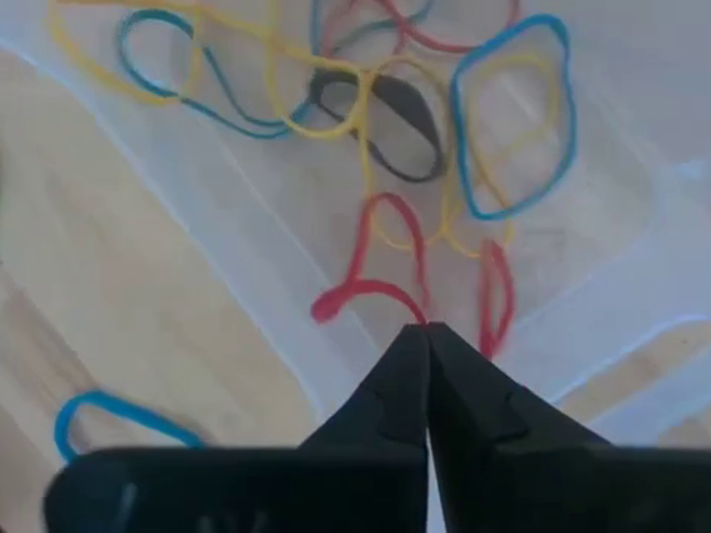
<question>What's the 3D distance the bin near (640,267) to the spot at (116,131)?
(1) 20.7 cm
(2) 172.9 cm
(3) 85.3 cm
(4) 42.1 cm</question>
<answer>(1) 20.7 cm</answer>
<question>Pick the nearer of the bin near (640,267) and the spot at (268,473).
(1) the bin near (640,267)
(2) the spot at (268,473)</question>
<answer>(2) the spot at (268,473)</answer>
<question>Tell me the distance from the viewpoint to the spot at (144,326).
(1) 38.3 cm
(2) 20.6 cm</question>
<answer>(2) 20.6 cm</answer>
